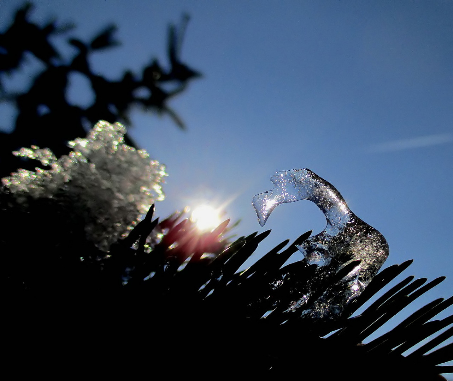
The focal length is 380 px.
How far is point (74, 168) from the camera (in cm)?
8.1
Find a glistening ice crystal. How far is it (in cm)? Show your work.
Location: (328, 241)
Endpoints: (293, 169), (356, 298)
Apparent size = √((356 - 293)² + (298 - 169)²) = 144 px
Actual size ≈ 3.8 cm
Distance = focal length · actual size / apparent size = 380 · 3.8 / 144 = 10.0 cm
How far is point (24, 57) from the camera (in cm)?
12.3
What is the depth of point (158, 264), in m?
0.085
